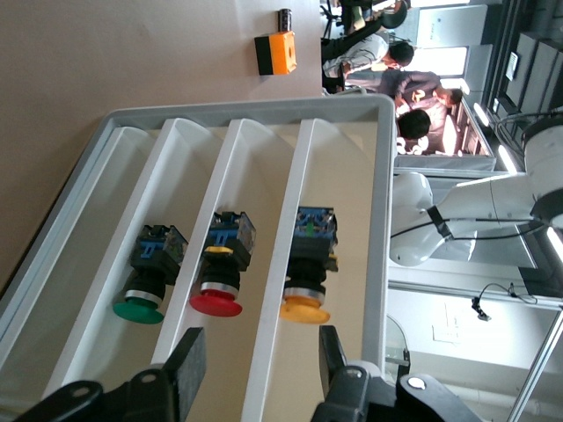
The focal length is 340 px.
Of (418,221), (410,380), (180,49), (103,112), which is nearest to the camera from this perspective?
(410,380)

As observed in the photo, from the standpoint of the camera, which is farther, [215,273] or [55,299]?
[55,299]

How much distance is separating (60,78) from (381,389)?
0.349 meters

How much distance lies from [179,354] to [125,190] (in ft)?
0.763

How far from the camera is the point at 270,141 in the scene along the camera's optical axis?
318mm

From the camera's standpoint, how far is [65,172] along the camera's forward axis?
1.030ft

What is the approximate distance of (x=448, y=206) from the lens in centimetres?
74.4

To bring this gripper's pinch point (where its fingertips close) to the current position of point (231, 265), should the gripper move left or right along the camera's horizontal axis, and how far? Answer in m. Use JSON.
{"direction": "left", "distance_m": 0.029}

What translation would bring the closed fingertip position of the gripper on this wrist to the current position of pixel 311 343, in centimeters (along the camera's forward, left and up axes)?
(6.7, -2.9, -2.5)

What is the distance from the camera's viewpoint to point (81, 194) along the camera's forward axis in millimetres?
312

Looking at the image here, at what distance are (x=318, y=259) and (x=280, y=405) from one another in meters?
0.095

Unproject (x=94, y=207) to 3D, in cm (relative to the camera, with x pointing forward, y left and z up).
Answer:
(31.0, 17.4, 0.7)

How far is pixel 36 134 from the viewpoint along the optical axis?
0.937 ft

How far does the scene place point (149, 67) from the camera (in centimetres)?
41.0

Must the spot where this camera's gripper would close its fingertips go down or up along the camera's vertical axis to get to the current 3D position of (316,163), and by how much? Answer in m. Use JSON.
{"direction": "up", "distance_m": 0.106}

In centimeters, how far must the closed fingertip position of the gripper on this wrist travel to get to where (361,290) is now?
8.4

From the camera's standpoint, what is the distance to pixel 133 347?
0.263 m

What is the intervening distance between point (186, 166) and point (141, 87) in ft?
0.455

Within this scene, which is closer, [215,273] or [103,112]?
[215,273]

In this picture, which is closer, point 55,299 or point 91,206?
point 55,299

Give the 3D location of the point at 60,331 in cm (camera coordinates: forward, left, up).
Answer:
(26.5, 17.6, -9.2)

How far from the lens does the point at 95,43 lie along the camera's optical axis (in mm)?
334

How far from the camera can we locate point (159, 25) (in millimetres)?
422

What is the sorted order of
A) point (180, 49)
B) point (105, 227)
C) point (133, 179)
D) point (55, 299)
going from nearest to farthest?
point (55, 299) < point (105, 227) < point (133, 179) < point (180, 49)

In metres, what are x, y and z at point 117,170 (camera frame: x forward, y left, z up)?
(0.329, 0.162, 0.043)

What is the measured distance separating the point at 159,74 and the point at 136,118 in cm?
12.2

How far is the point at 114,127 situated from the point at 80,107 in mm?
35
